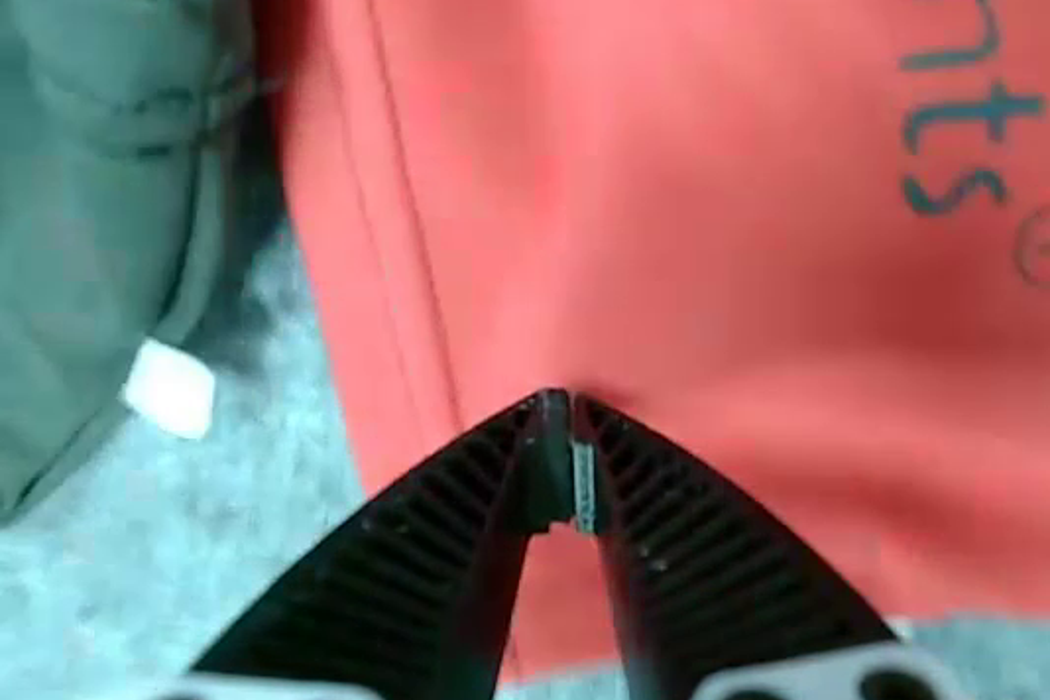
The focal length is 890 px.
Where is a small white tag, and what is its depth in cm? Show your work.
Location: (168, 388)
Edges: (131, 373), (211, 406)
Span in the image = √((211 − 131)² + (406 − 373)²) = 87 px
Real span ≈ 1.3 cm
Distance from the camera = focal length × real span ÷ span in the image = 890 × 1.3 ÷ 87 = 13.3 cm
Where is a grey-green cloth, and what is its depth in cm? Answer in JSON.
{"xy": [118, 105], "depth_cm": 8.9}
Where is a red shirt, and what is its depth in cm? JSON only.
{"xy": [748, 105], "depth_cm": 11.0}
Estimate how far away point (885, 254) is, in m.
0.118
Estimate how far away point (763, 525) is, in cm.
9.6
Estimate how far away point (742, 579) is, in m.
0.090
